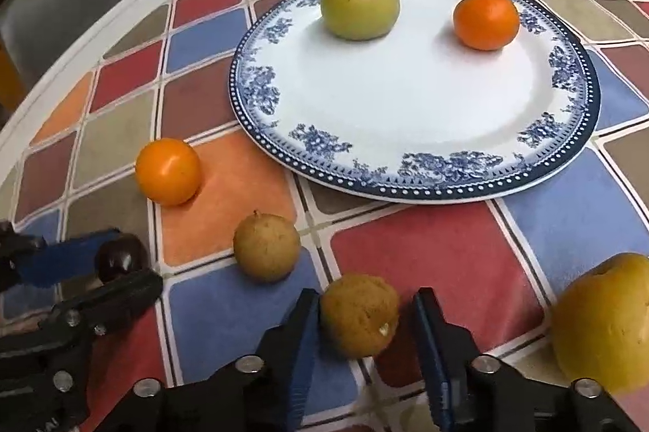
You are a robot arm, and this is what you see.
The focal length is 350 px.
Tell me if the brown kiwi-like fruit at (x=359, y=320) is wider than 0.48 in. yes
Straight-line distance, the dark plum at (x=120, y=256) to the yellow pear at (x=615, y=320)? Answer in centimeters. 18.3 cm
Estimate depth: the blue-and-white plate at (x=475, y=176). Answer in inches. 5.5 in
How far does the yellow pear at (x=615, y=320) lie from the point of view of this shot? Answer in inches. 3.2 in
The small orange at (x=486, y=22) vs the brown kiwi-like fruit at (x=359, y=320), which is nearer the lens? the brown kiwi-like fruit
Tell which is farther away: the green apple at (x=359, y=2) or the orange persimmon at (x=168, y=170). the green apple
